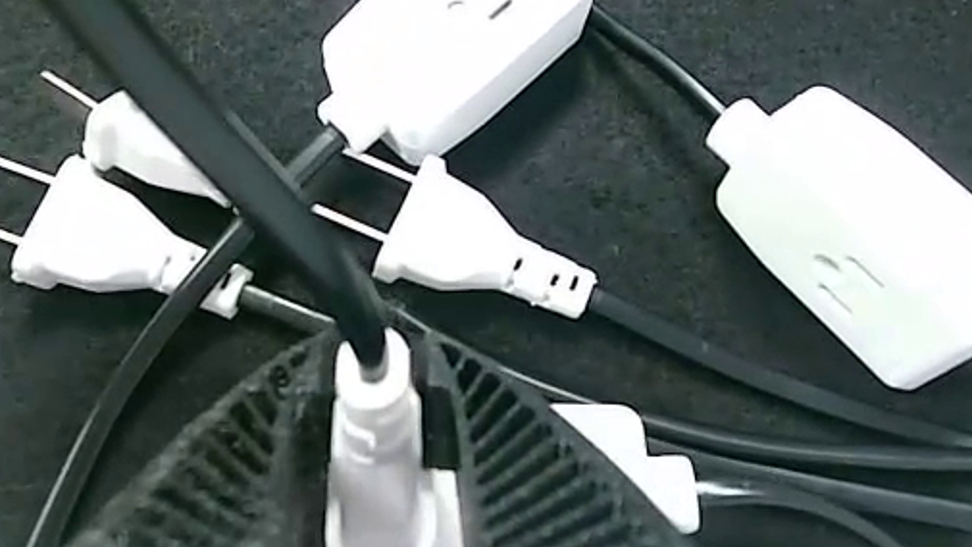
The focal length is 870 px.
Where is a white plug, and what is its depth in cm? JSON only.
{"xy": [905, 264], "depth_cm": 13.6}
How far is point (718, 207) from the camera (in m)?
0.164
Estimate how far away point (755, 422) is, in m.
0.154
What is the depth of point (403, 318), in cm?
15.3
